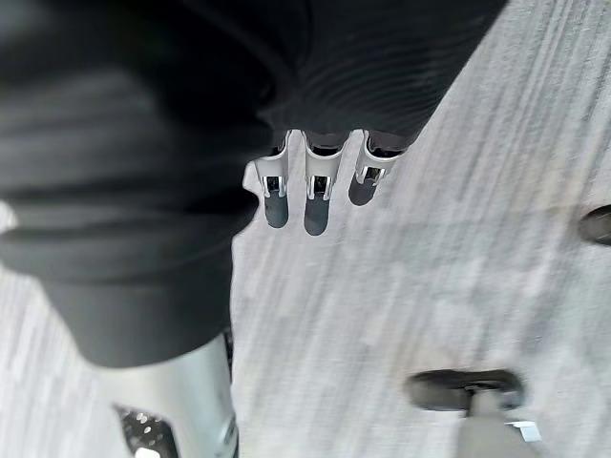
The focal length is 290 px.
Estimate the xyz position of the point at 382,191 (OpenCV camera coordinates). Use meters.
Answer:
(0.158, -0.094, 0.539)

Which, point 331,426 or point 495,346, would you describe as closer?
point 495,346

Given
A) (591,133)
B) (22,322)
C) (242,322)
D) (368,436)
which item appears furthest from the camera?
(22,322)

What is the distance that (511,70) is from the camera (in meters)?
0.465

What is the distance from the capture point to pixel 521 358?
1.473 feet

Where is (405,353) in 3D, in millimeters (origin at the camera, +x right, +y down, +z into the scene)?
(192, 202, 518)

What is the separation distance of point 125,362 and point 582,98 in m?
0.643

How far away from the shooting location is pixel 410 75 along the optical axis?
61 millimetres

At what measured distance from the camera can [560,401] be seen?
423 millimetres

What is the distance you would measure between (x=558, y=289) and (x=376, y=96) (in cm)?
54.0

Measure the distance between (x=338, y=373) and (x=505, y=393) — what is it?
27.3cm

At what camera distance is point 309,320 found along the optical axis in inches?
23.13

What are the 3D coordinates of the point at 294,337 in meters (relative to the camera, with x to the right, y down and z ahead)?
(-0.007, 0.200, 0.600)

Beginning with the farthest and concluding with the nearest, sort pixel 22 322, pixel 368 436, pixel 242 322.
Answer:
1. pixel 22 322
2. pixel 242 322
3. pixel 368 436

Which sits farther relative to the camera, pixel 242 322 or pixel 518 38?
pixel 242 322

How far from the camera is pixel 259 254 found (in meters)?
0.641

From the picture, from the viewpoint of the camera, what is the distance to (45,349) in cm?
102.5

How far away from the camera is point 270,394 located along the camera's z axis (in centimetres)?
61.8

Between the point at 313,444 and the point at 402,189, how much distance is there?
20.82 inches

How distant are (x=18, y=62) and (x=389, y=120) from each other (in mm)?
77

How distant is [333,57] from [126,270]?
0.051 m

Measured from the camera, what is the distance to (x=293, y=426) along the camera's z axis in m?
0.595

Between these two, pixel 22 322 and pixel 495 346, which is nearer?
pixel 495 346
